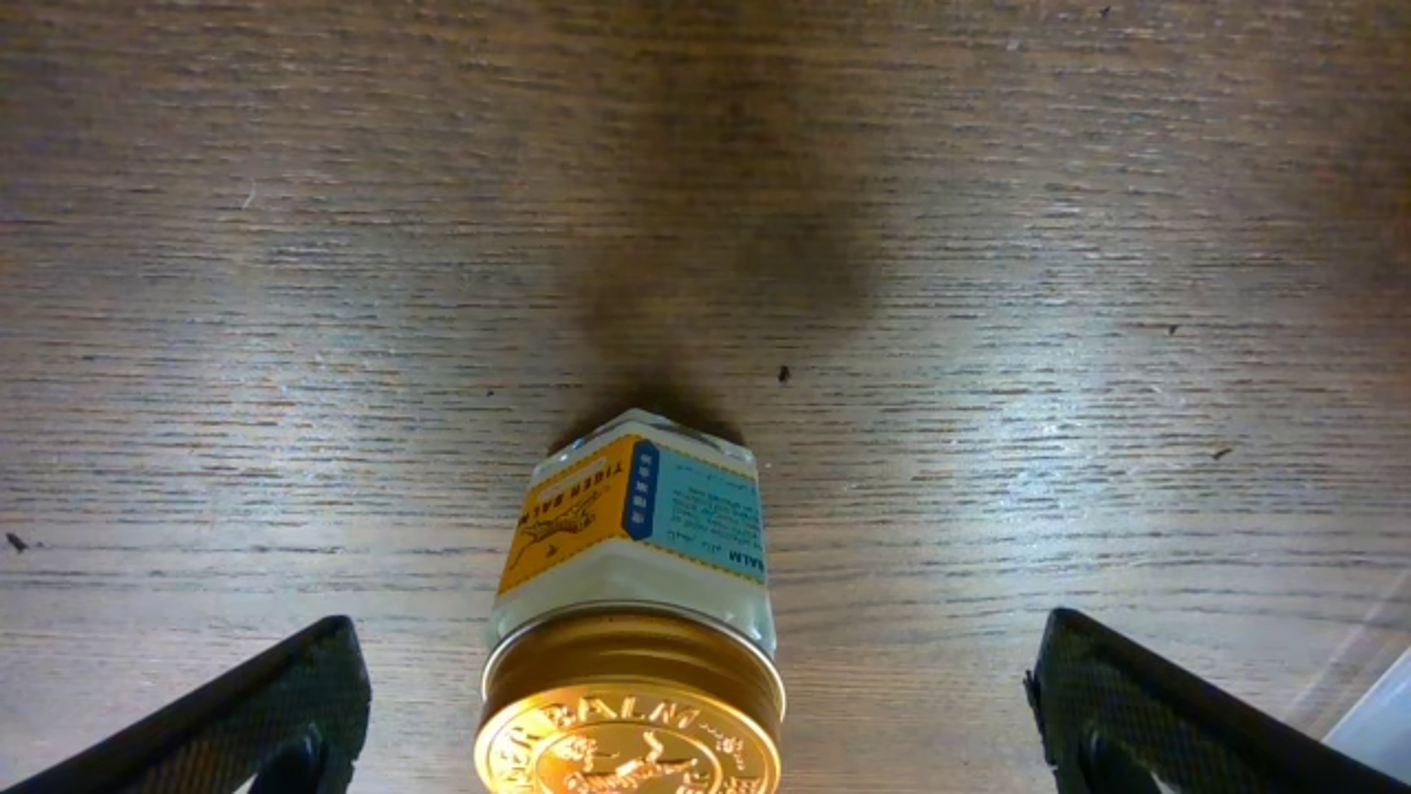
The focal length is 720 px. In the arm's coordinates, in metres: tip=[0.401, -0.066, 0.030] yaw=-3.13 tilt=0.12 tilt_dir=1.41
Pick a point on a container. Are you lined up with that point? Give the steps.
Container: pixel (633, 687)
Spot straight below the gripper: (700, 651)
Error right in the picture ≈ -0.008 m
Error up in the picture ≈ 0.009 m (measured parallel to the ground, though from here the point appears below the landing spot)
Picture right, in the arm's axes = (cos(yaw), sin(yaw)) = (cos(-3.13), sin(-3.13)) = (-1.000, -0.012)
Picture up, in the arm's axes = (-sin(yaw), cos(yaw)) = (0.012, -1.000)
Move = error right * picture right + error up * picture up = -0.008 * (-1.000, -0.012) + 0.009 * (0.012, -1.000) = (0.008, -0.009) m
Goal = tip + move = (0.401, -0.066) + (0.008, -0.009) = (0.409, -0.075) m
Distance to move = sqrt(0.008^2 + (-0.009)^2) = 0.012 m
Lined up (within 0.02 m)? 0.012 < 0.02, so yes
